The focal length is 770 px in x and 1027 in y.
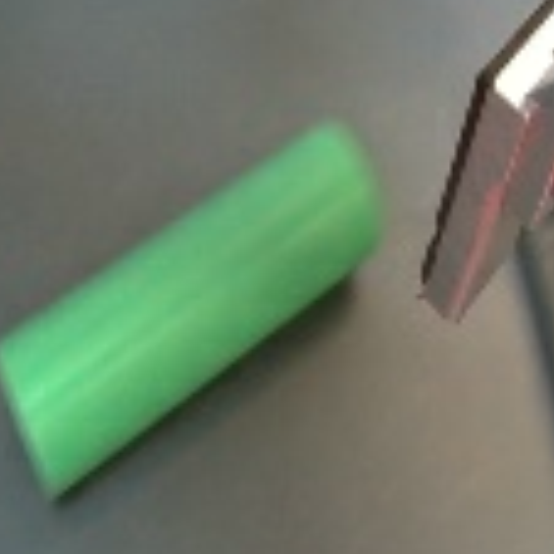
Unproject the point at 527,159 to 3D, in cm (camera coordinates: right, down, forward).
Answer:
(3.6, -1.3, 11.3)

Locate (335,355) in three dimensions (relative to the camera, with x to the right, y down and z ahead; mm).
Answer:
(16, 16, 216)

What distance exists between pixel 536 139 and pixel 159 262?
0.339 ft

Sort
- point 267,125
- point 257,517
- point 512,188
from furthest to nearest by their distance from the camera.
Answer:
1. point 267,125
2. point 257,517
3. point 512,188

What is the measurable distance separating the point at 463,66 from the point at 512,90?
0.17 metres

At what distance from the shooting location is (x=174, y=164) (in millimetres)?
246

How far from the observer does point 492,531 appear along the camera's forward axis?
0.640 feet

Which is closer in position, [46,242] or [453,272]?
[453,272]

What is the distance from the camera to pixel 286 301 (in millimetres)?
200

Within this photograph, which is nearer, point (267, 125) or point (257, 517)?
point (257, 517)

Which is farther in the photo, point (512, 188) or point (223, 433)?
point (223, 433)

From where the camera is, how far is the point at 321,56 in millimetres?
270

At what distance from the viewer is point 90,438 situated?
180 mm

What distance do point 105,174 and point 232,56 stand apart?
0.189 feet

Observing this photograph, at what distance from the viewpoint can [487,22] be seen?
280 millimetres

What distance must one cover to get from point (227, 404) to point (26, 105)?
4.37 inches

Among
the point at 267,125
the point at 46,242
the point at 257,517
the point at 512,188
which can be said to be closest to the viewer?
the point at 512,188

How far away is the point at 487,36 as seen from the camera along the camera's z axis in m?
0.28

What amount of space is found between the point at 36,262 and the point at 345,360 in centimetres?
9.4

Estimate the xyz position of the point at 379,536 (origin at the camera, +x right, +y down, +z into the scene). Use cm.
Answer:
(2.5, 4.8, 19.4)

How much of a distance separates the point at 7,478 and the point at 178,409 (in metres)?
0.05

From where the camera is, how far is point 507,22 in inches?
11.01

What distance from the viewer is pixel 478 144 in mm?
117
